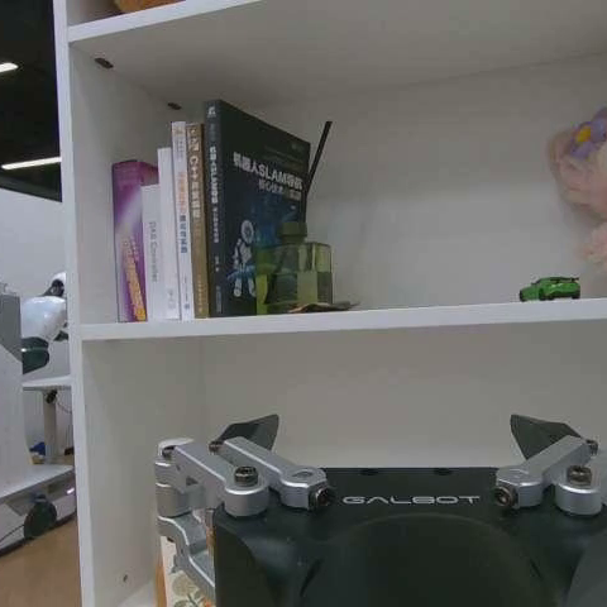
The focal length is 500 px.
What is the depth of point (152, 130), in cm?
71.6
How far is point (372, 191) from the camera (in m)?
0.733
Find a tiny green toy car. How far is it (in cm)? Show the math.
Pixel: (551, 287)
Edge pixels: (522, 288), (579, 288)
Size in pixels = 579 - 522 = 57 px
True size: about 6.2 cm
Depth = focal length * true size / size in pixels = 500 * 6.2 / 57 = 54.4 cm
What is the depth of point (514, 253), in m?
0.685
